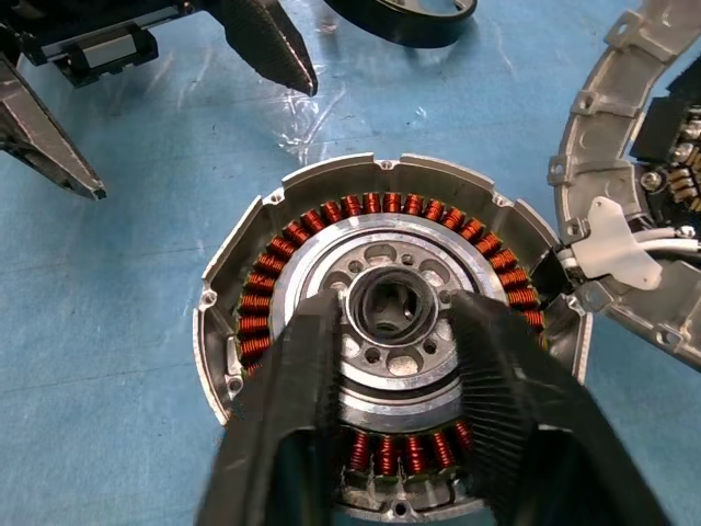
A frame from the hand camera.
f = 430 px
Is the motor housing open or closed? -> Open, with the inside exposed.
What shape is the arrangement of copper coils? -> The copper coils are arranged in a ring.
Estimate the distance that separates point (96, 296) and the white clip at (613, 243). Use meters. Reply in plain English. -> The distance from point (96, 296) to the white clip at (613, 243) is 0.157 m.
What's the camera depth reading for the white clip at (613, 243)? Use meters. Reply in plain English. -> Relative to the camera, the white clip at (613, 243) sits at a depth of 0.099 m.
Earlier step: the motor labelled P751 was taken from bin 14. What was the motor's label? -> The motor was labelled P751.
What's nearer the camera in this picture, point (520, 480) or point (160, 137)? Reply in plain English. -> Of point (520, 480) and point (160, 137), the shallower in depth is point (520, 480).
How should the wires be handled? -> Gently, without pulling on them.
